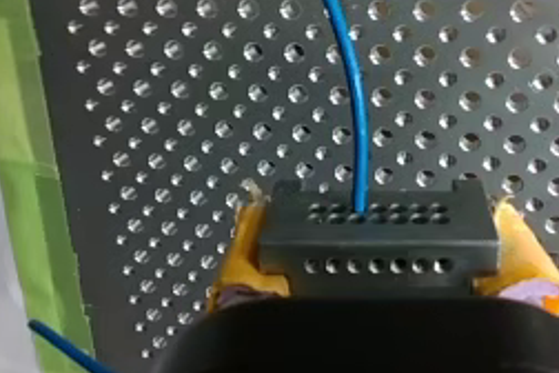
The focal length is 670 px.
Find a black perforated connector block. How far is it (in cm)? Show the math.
Position in the image: (411, 249)
Endpoints: (260, 241), (495, 238)
Apparent span = √((495 − 260)² + (241 − 238)²) = 235 px
Physical span ≈ 4.1 cm
Depth = focal length × physical span ÷ apparent span = 670 × 4.1 ÷ 235 = 11.7 cm
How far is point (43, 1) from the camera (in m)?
0.32
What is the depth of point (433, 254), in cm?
11.6
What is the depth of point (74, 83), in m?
0.34
